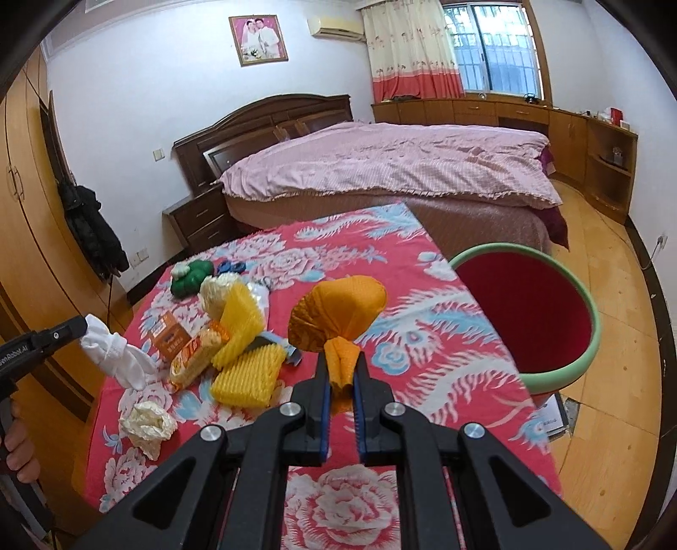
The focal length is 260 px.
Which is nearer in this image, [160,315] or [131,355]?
[131,355]

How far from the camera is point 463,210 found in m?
0.674

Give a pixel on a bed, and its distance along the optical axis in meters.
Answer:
[381,169], 0.902 meters

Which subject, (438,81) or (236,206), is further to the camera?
(438,81)

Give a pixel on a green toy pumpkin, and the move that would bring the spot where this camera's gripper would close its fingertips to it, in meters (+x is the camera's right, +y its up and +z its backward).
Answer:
[191, 277], offset (-0.259, 0.065, -0.271)

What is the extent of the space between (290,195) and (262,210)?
338mm

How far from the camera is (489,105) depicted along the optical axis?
6.229ft

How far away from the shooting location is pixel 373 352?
0.238m

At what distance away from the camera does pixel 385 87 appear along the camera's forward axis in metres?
2.613

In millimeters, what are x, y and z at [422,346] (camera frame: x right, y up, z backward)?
(77, -48, -229)

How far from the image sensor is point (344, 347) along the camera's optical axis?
0.374ft

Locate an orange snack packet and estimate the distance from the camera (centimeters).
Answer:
[197,353], 24.4 centimeters

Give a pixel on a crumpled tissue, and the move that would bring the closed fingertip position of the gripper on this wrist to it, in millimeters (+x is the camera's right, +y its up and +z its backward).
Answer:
(146, 425), offset (-185, -89, -43)

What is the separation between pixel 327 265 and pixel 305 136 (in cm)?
220.4

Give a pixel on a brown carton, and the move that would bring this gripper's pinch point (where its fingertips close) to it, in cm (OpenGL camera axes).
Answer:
(169,334), offset (-20.4, -1.2, -13.2)

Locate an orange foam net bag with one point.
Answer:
(339, 313)

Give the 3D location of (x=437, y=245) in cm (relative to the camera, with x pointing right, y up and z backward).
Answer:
(31.3, 15.7, -78.2)

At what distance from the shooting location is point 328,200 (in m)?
1.016

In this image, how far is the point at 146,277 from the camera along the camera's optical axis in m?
1.696

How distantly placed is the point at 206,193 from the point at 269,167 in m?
0.503

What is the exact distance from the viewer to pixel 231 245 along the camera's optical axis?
52.5cm

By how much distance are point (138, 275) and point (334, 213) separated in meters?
1.721

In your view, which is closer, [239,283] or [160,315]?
[239,283]
